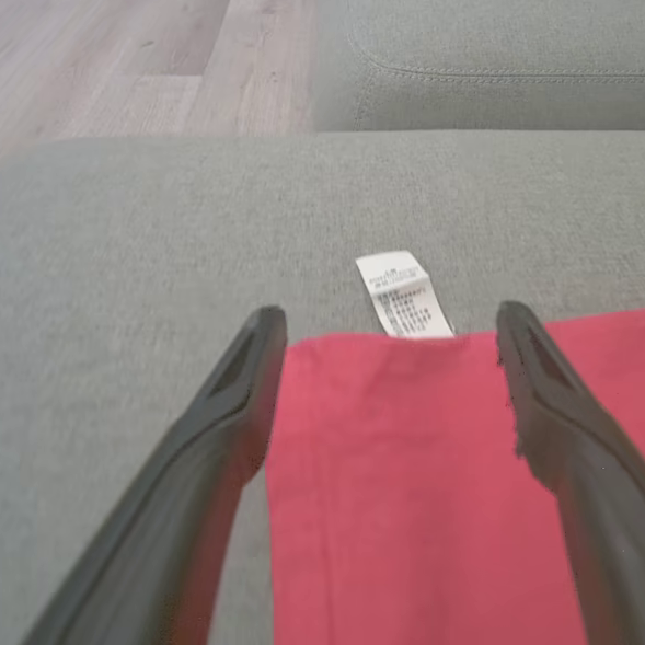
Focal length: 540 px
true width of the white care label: 0.027 m
